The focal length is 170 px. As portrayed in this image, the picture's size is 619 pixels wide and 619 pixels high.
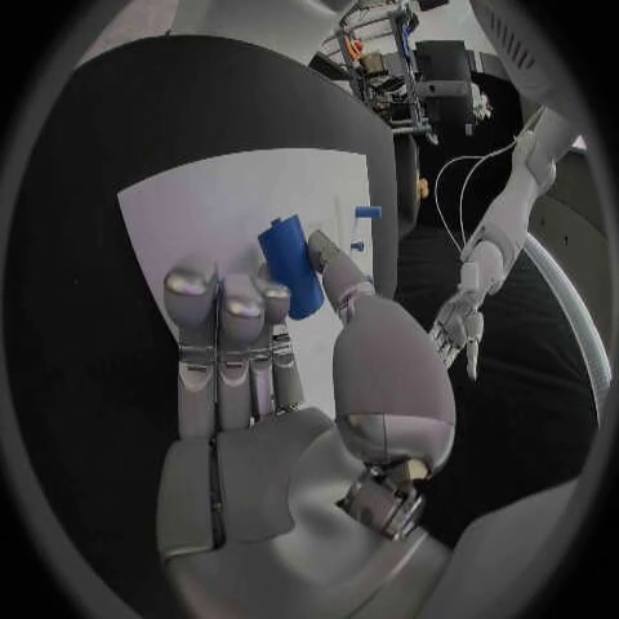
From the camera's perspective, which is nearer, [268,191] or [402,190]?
[268,191]

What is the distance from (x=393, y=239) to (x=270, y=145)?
0.608 metres

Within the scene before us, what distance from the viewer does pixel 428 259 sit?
1.666 meters

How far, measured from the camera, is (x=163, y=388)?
0.302 feet

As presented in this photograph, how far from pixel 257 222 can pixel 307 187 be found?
0.247 feet

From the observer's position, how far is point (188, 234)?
0.306 feet

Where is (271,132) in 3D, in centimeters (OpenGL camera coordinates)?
(-3.0, 13.1, -12.7)

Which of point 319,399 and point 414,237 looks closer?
point 319,399

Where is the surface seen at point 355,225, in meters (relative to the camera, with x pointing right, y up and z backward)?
(0.087, 0.114, -0.273)

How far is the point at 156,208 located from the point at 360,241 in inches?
11.86

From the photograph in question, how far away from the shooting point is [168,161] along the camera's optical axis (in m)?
0.072

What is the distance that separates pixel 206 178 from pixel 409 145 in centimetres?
150.0

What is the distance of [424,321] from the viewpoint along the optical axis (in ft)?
3.573

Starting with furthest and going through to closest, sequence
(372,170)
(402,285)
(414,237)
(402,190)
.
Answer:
(414,237), (402,285), (402,190), (372,170)

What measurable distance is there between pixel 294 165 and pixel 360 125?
0.821 feet

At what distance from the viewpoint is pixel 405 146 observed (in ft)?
3.097

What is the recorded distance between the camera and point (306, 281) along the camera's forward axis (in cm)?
13.1

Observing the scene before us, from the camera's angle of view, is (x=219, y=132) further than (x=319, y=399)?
No

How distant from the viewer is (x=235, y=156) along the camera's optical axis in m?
0.107

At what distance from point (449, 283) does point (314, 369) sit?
5.765ft

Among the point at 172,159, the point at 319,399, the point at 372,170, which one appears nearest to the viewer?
the point at 172,159

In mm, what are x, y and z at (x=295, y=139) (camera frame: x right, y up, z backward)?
(-8, 143, -150)

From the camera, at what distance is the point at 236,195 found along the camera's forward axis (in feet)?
0.375
